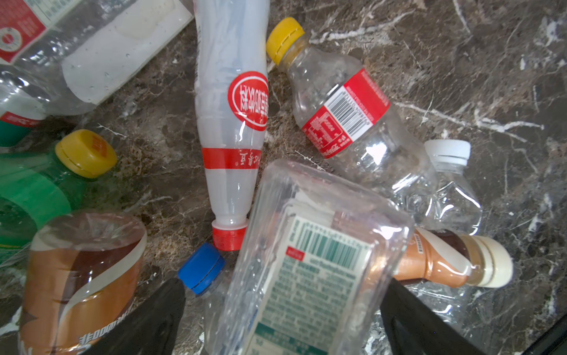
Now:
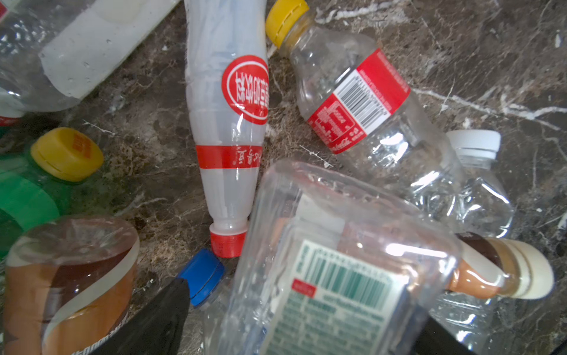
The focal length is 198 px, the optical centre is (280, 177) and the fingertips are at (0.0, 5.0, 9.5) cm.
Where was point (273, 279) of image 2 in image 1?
[271, 248]
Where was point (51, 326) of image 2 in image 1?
[68, 306]
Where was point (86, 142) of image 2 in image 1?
[102, 143]
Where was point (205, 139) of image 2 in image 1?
[211, 143]
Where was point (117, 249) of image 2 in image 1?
[128, 240]
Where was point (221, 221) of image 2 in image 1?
[223, 217]
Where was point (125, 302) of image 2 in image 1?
[131, 291]
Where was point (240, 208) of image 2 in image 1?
[241, 205]
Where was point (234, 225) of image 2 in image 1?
[235, 221]
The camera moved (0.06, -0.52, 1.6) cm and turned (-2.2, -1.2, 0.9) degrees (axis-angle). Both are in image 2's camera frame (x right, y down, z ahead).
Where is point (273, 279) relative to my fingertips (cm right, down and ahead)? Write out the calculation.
Match in image 1: (271, 248)
Lens distortion: small
Without the rotation = (271, 248) rotated by (2.2, 1.2, -0.9) degrees = (276, 240)
Disparity in y = 240 - 279 = -39 px
Pixels from centre = 240 - 177 = 63 px
Depth = (focal length * move down - pixels from centre * move ahead) / disparity = (198 * (-0.52) - 63 * 1.6) / (-39) = (-102.96 - 100.8) / (-39) = -203.76 / (-39) = 5.2 cm
Right of the camera ≈ -0.2 cm
Down from the camera ≈ 2.5 cm
From the fingertips = (right, down, depth) - fingertips = (-0.2, 2.5, 5.2) - (0.0, 5.0, 9.5) = (-0.2, -2.5, -4.3) cm
Is that point where the fingertips would close? no
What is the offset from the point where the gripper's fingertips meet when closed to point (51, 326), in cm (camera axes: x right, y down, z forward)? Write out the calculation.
Match in image 1: (68, 306)
Lens distortion: small
Without the rotation = (68, 306) rotated by (2.2, 1.2, -0.9) degrees = (83, 296)
Disparity in x = 83 - 51 = 32 px
Pixels from centre = 83 - 280 = -197 px
Depth = (focal length * move right - pixels from centre * move ahead) / disparity = (198 * 0.06 - (-197) * 1.6) / 32 = (11.88 - (-315.2)) / 32 = 327.08 / 32 = 10.2 cm
Right of the camera ≈ -11.9 cm
Down from the camera ≈ 7.2 cm
From the fingertips = (right, down, depth) - fingertips = (-11.9, 7.2, 10.2) - (0.0, 5.0, 9.5) = (-11.9, 2.2, 0.7) cm
Is that point where the fingertips would close? no
